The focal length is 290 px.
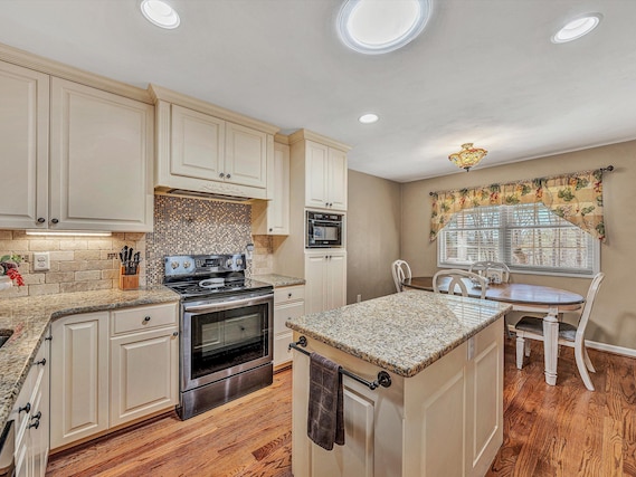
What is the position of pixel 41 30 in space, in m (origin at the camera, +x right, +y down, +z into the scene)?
(-1.45, -1.09, 1.49)

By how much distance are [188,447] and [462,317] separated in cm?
182

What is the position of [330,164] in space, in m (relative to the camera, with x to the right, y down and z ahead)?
(0.13, -0.80, 3.12)

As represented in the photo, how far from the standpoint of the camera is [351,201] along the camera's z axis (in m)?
4.32

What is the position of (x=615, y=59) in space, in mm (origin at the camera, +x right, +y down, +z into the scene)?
(1795, -1080, 1773)

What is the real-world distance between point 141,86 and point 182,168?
608mm

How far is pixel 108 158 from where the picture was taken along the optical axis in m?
1.98

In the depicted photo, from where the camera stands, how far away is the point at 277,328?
265 centimetres

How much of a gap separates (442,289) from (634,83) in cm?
216

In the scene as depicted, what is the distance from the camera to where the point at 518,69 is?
6.11ft

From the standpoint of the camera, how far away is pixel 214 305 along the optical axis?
7.04 ft

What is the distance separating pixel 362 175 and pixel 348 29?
10.0 ft

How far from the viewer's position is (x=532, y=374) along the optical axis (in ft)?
9.03

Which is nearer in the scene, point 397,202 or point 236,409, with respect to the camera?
point 236,409

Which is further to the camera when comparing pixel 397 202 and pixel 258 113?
pixel 397 202

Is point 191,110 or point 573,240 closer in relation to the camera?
point 191,110

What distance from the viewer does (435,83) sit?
6.63 ft

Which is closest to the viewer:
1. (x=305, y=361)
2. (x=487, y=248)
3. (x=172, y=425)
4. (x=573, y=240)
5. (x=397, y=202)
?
(x=305, y=361)

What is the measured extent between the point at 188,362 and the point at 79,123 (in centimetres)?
178

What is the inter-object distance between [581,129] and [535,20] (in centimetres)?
202

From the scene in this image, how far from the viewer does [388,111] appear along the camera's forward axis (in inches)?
96.5

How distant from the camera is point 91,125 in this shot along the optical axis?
1.91 metres

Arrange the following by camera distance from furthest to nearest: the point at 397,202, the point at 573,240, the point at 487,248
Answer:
the point at 397,202
the point at 487,248
the point at 573,240
